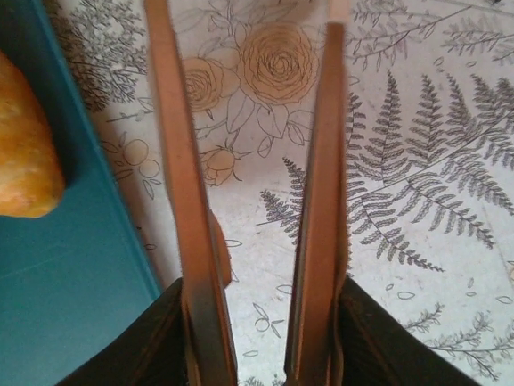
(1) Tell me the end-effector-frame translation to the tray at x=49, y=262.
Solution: left by 9.6 cm, down by 3.4 cm, forward by 5.0 cm
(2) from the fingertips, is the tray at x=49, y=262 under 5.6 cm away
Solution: no
